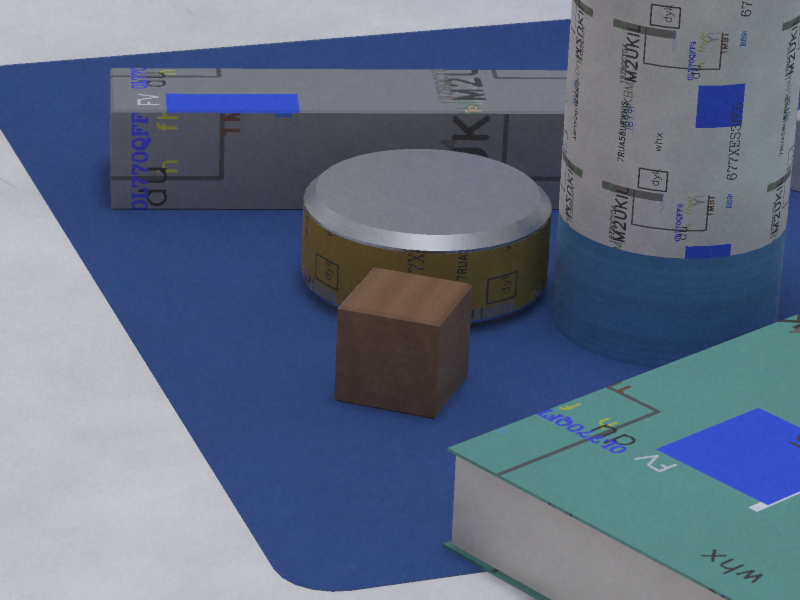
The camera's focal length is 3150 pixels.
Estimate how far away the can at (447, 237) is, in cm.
107.1
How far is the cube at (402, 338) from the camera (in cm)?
105.0
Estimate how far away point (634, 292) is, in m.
1.027
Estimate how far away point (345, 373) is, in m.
0.998
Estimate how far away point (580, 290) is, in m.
1.041
